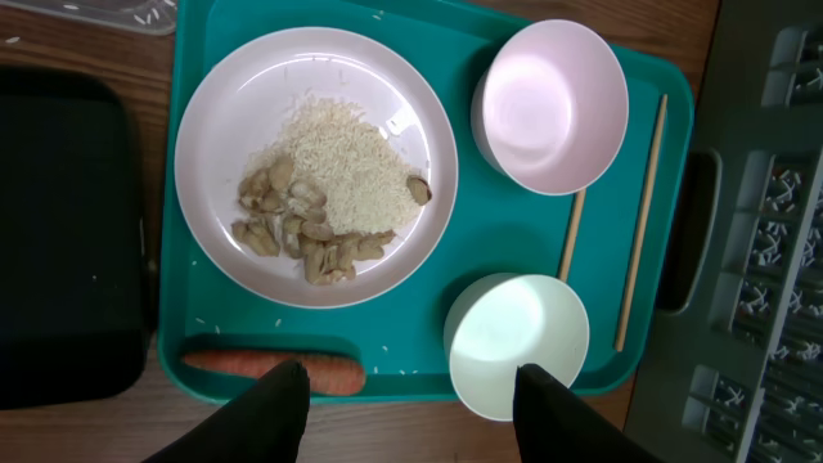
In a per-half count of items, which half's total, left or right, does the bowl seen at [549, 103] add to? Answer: Right.
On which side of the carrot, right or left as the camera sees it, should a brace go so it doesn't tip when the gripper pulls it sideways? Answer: Right.
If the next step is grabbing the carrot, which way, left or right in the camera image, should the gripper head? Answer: Left.
